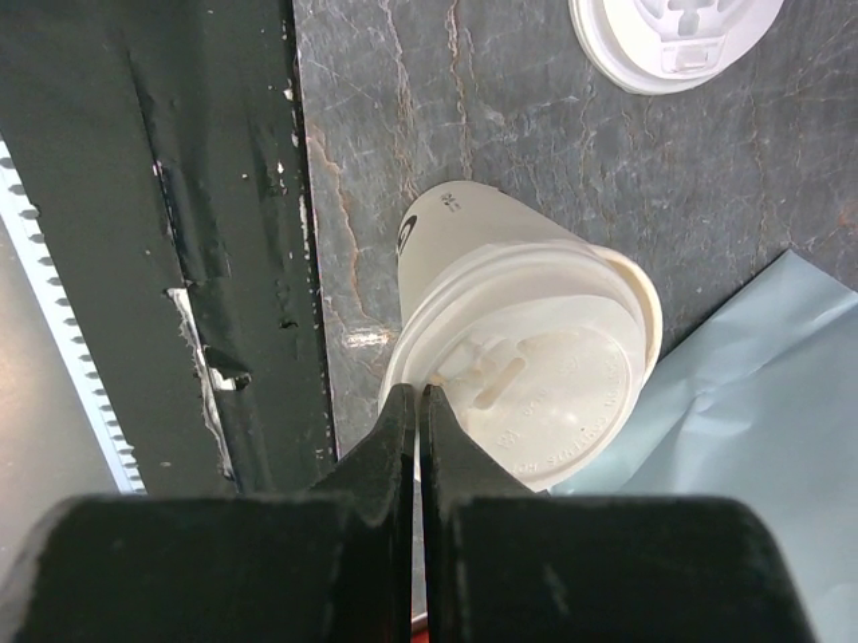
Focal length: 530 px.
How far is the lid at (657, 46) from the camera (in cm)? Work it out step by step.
Physical span ≈ 6.8 cm
Edges: (582, 46), (752, 46)
Apparent span = 752 − 582 = 170 px
Distance = focal length × physical span / apparent span = 530 × 6.8 / 170 = 21.2 cm
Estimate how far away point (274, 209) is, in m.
0.242
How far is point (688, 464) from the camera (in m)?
0.264
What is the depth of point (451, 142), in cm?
24.0
